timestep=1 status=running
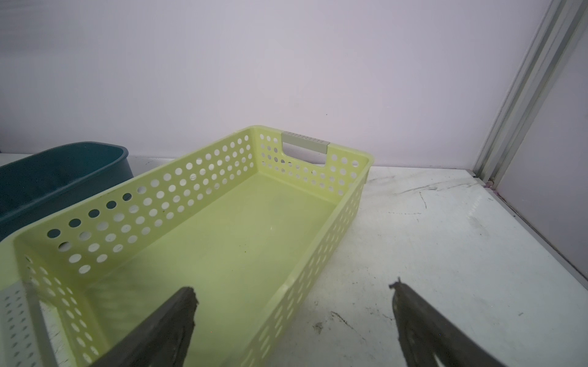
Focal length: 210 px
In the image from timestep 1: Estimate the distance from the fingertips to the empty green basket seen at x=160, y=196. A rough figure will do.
23 cm
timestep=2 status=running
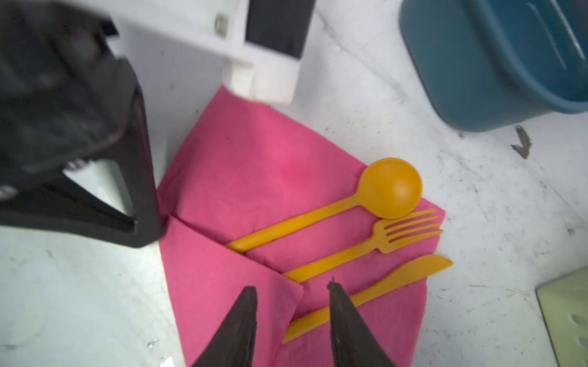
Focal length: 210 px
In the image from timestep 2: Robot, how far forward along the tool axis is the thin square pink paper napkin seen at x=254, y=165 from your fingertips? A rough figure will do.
7 cm
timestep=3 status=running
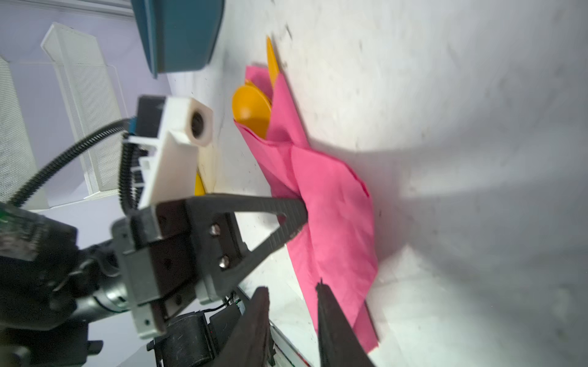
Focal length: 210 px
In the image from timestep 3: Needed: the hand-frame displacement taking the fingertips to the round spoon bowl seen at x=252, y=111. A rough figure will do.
left: 3 cm / up: 6 cm / forward: 10 cm
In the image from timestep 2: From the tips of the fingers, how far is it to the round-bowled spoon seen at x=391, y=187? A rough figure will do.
10 cm
